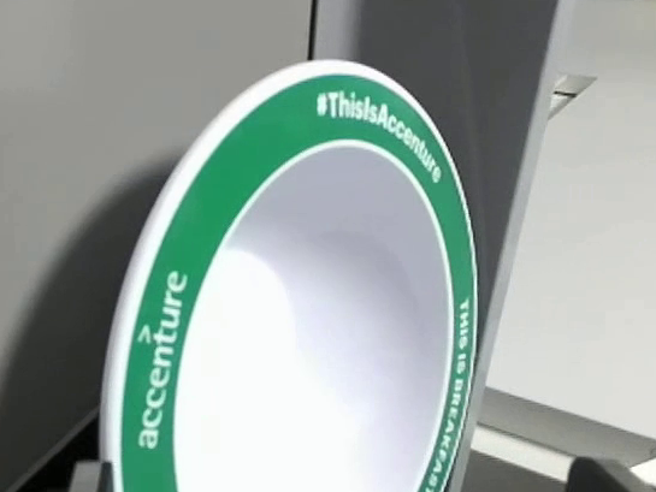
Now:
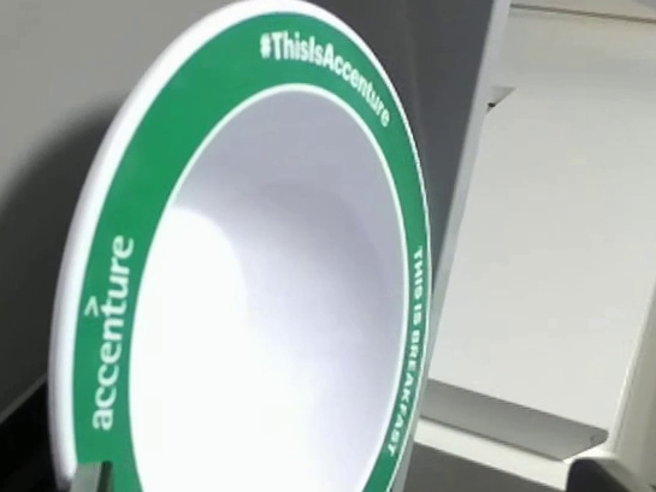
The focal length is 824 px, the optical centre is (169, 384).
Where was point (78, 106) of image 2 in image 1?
[144, 156]
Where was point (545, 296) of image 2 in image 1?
[613, 306]
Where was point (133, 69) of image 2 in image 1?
[197, 120]
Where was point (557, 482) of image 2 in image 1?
out of view
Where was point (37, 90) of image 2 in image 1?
[110, 151]
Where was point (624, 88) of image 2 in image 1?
out of view
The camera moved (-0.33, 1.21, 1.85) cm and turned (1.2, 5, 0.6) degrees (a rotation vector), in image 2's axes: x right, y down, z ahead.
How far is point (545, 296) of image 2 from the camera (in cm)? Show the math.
In image 1: (613, 306)
Lens distortion: small
Without the rotation = (613, 306) rotated by (-1.2, -5, -0.6) degrees = (523, 322)
Disparity in y = 322 − 296 = 26 px
Pixels from centre = 322 − 384 = -62 px
Depth = (focal length × move down − pixels from centre × move ahead) / disparity = (824 × 1.21 − (-62) × 1.85) / 26 = (997.04 − (-114.7)) / 26 = 1111.74 / 26 = 42.8 cm
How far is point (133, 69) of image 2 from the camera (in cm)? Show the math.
In image 1: (197, 120)
Lens distortion: small
Without the rotation = (197, 120) rotated by (-1.2, -5, -0.6) degrees = (122, 139)
Disparity in y = 139 − 69 = 70 px
Pixels from centre = 139 − 384 = -245 px
Depth = (focal length × move down − pixels from centre × move ahead) / disparity = (824 × 1.21 − (-245) × 1.85) / 70 = (997.04 − (-453.25)) / 70 = 1450.29 / 70 = 20.7 cm
